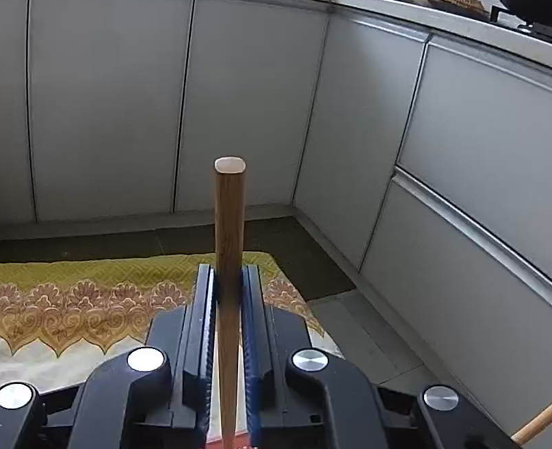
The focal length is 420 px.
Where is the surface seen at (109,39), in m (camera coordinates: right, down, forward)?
(-0.388, -0.430, 0.866)

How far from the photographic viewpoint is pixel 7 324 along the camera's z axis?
465mm

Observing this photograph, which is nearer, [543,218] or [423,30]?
[543,218]

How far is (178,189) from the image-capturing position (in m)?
1.189

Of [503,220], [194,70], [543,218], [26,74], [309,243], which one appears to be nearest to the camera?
[543,218]

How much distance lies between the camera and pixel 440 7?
1103 millimetres

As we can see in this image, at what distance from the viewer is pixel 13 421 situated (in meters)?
0.059

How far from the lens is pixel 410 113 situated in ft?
2.954

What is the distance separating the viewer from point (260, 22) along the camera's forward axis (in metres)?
1.019

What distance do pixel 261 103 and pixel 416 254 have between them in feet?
1.932

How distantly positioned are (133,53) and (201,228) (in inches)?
23.06

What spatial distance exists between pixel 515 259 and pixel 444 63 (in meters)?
0.419

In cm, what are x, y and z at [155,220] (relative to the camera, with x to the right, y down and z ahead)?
(-35.6, -1.0, 122.0)

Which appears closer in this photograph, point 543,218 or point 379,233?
point 543,218

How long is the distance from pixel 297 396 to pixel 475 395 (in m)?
0.904

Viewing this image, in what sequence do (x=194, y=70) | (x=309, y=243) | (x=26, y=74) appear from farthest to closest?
(x=309, y=243)
(x=194, y=70)
(x=26, y=74)

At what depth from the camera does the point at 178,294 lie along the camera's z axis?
24.09 inches

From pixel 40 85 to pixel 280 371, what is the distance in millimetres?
1004

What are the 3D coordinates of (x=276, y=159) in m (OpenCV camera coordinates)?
(0.001, -0.200, 1.287)

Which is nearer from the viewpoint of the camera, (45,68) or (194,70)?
(45,68)

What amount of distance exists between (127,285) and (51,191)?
581 millimetres

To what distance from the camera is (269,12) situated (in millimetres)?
1013

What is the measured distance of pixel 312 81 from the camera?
118.8 centimetres
